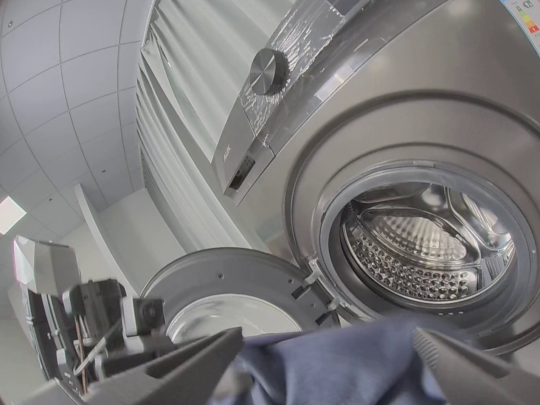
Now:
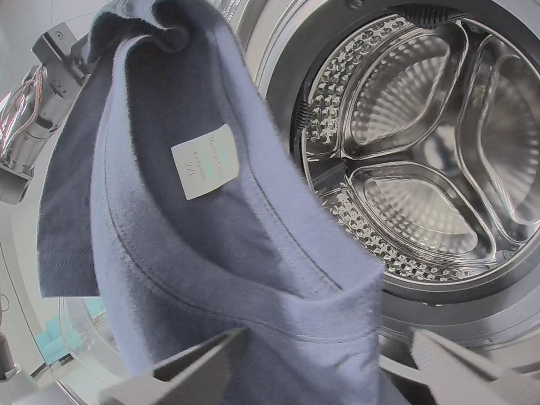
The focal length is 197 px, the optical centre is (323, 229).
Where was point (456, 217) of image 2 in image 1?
[448, 237]
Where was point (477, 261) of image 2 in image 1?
[469, 264]
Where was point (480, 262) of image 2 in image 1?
[470, 265]
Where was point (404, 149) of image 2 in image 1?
[404, 197]
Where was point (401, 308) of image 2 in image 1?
[429, 321]
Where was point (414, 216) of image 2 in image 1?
[417, 240]
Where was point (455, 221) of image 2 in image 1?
[448, 241]
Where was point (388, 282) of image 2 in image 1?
[416, 304]
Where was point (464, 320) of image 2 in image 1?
[465, 325]
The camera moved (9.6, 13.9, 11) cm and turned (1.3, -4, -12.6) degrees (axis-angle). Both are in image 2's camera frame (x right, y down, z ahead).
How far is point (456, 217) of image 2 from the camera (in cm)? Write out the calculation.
Same point in image 1: (448, 237)
Lens distortion: too large to triangulate
Depth by eye ≈ 35.5 cm
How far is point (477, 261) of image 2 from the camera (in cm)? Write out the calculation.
Same point in image 1: (469, 264)
Lens distortion: too large to triangulate
Depth by eye ≈ 34.6 cm
